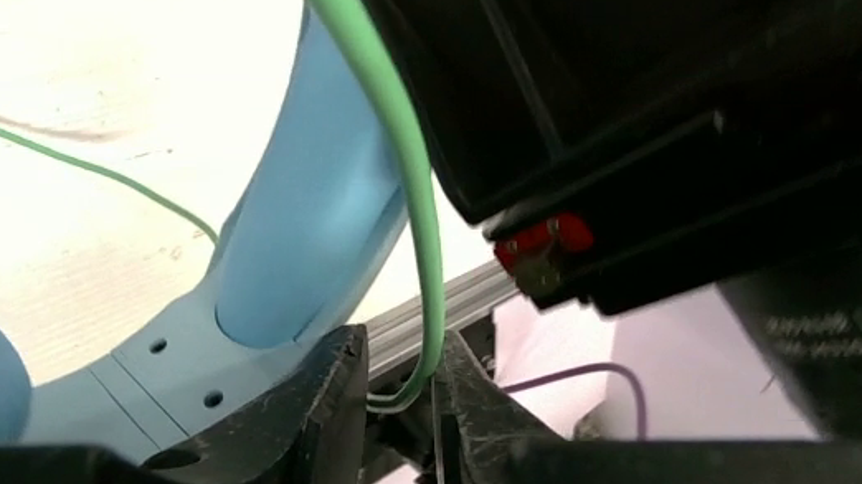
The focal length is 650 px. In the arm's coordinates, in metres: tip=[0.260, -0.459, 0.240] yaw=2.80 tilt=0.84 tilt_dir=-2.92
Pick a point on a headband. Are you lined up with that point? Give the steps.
Headband: at (304, 213)
Going straight down, the gripper lands at: (83, 146)
Error right in the picture ≈ -0.013 m (as if seen from straight overhead; perspective puts the point's pixel right of the landing spot)
Error up in the picture ≈ 0.031 m (as if seen from straight overhead; perspective puts the point's pixel below the landing spot)
Picture right, in the arm's axes = (cos(yaw), sin(yaw)) = (cos(2.80), sin(2.80)) = (-0.942, 0.335)
Picture up, in the arm's axes = (-sin(yaw), cos(yaw)) = (-0.335, -0.942)
Move = error right × picture right + error up × picture up = -0.013 × (-0.942, 0.335) + 0.031 × (-0.335, -0.942) = (0.002, -0.034) m
Target = tip + move = (0.260, -0.459) + (0.002, -0.034) = (0.262, -0.493) m
Distance to move = √(0.002² + (-0.034)²) = 0.034 m
Lined up (within 0.02 m)? 0.034 ≥ 0.02, so no
